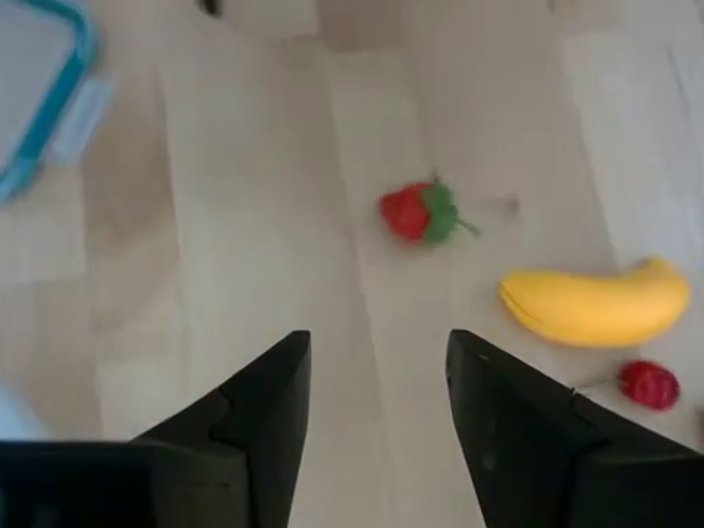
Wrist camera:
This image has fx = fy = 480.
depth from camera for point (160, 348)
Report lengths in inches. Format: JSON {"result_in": 9}
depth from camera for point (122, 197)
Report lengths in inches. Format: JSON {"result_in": 10}
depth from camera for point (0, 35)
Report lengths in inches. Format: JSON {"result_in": 10}
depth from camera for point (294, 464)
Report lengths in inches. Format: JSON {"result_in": 3}
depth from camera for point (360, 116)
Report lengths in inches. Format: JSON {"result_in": 11}
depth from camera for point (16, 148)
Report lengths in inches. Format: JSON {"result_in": 10}
